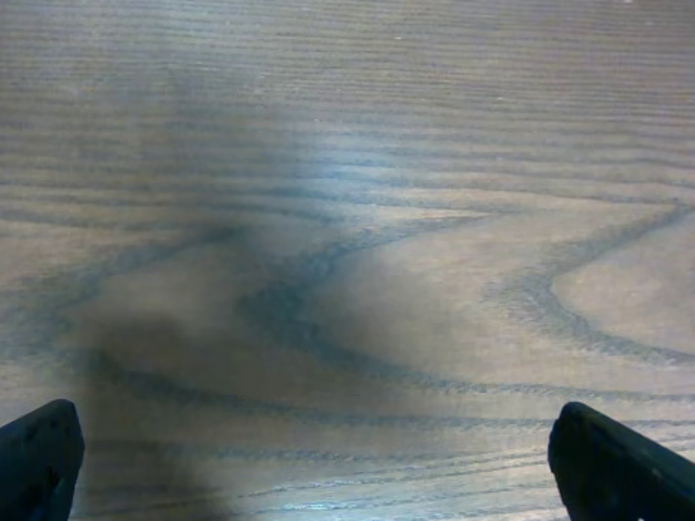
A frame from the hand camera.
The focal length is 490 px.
Q1. Has the matte wood-grain table at <308, 168> got more than 40cm of space between it and the camera?
A1. Nope.

Q2. The spot at <423, 247> vs the spot at <612, 185>: is the first one nearer the camera?
A2. Yep.

Q3. Compared with the spot at <0, 483>, is the spot at <277, 116> closer to the camera?
A3. Nope.

